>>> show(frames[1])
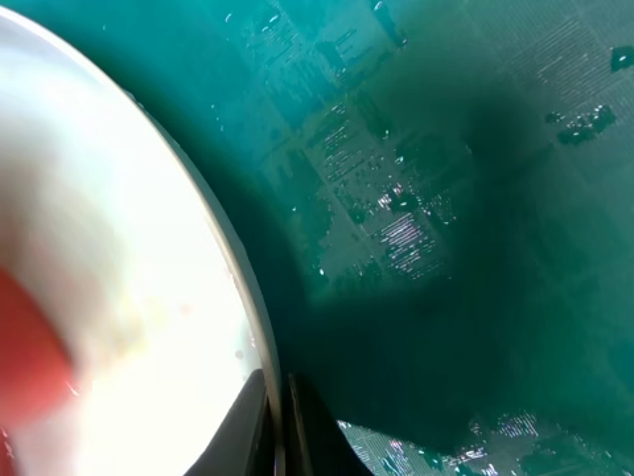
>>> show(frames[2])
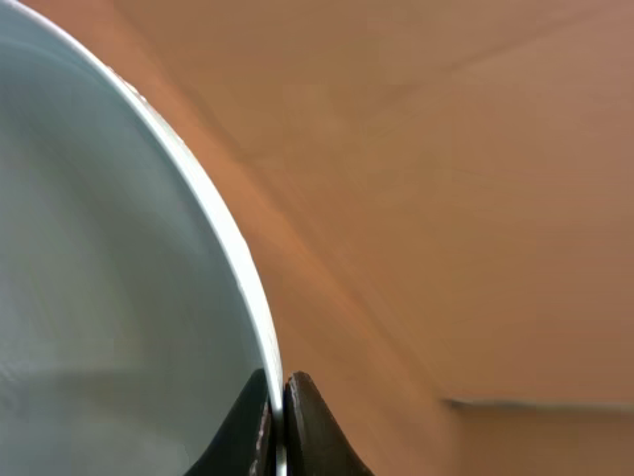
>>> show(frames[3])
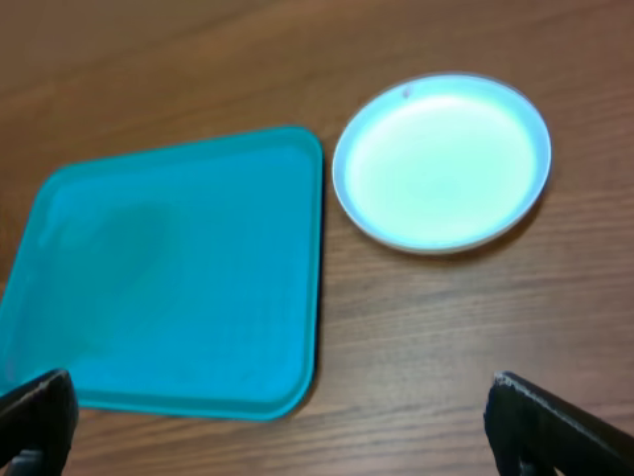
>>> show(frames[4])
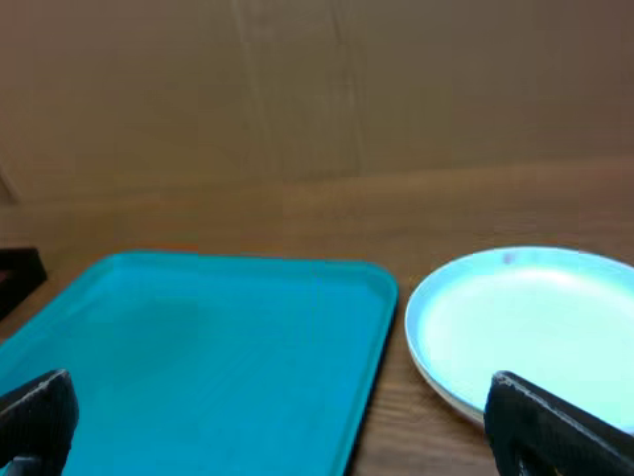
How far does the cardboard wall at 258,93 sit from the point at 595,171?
Approximately 17.4 in.
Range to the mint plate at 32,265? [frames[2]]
Approximately 4.6 in.
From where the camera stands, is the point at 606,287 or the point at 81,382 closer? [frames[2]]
The point at 81,382.
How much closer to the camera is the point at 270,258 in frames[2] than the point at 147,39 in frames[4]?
5.6 in.
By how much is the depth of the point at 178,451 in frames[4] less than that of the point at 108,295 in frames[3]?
6.3 in.
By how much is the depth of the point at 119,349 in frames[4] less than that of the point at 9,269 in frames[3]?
4.6 in.
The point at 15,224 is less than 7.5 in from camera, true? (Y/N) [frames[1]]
Y.
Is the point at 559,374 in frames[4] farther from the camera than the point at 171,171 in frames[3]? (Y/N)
N.
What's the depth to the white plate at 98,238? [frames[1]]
Approximately 4.1 in.
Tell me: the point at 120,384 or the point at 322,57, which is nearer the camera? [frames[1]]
The point at 322,57.
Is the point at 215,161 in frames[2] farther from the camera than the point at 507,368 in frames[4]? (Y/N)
Y.
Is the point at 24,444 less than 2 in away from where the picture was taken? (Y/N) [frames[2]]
N.
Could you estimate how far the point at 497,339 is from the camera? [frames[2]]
Approximately 27.2 in.
